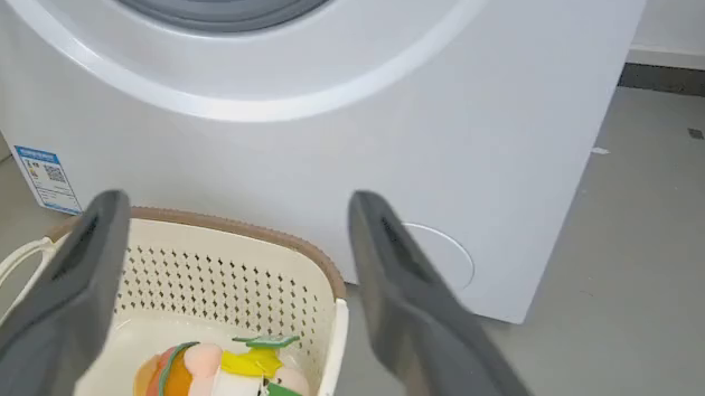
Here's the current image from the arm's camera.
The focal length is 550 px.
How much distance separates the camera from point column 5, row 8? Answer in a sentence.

The camera's distance to point column 5, row 8 comes out to 463 mm.

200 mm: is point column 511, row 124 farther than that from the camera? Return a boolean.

true

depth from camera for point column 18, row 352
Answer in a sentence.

The range from the camera to point column 18, row 352 is 68 mm.

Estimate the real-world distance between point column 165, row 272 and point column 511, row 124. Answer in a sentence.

Point column 165, row 272 and point column 511, row 124 are 359 mm apart.

